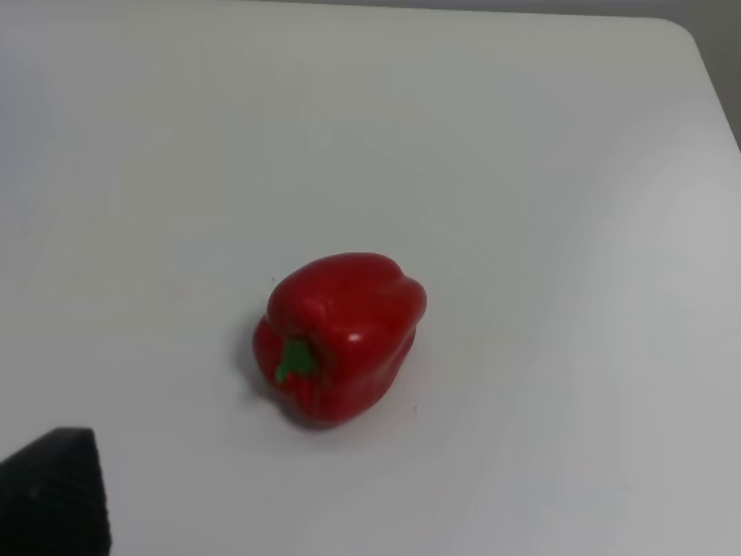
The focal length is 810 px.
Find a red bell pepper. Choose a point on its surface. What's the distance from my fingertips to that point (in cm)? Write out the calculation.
Where the fingertips would meet: at (458, 492), depth: about 12.0 cm
Red bell pepper: at (336, 332), depth: about 36.7 cm
Forward = object depth - fingertip depth = 36.7 - 12.0 = 24.7 cm
Right of the fingertips: about -4.6 cm
Down from the fingertips: about -0.9 cm
Distance = sqrt(forward^2 + right^2 + down^2) = sqrt(24.7^2 + (-4.6)^2 + (-0.9)^2) = 25.1 cm
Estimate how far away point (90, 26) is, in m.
0.618
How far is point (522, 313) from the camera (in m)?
0.466
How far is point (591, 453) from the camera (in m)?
0.409
